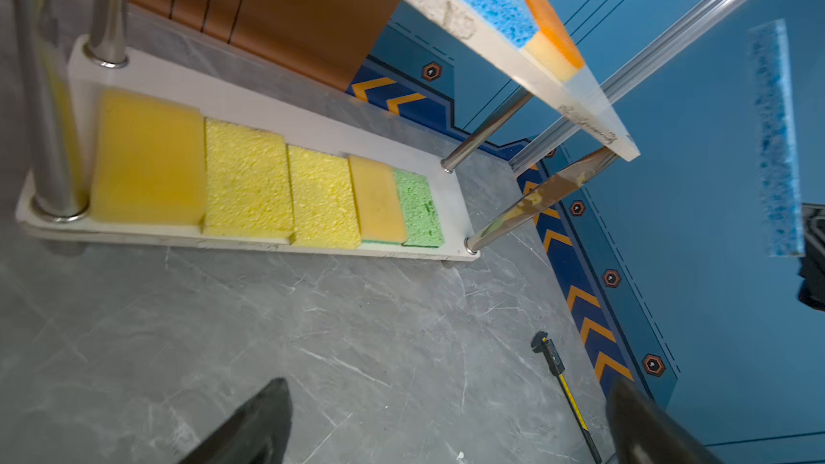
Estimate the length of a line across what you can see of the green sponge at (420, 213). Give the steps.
Actual span ≈ 11.5 cm
Edge pixels: (415, 173), (424, 246)
Span in the image = √((424 - 415)² + (246 - 173)²) = 74 px
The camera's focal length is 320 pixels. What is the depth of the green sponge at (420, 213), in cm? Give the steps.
Depth = focal length · actual span / span in the image = 320 · 11.5 / 74 = 49.7 cm
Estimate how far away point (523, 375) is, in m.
0.59
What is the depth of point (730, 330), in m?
0.66
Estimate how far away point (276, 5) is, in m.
0.50
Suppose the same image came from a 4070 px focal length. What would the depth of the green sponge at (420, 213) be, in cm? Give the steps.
Depth = focal length · actual span / span in the image = 4070 · 11.5 / 74 = 632.5 cm
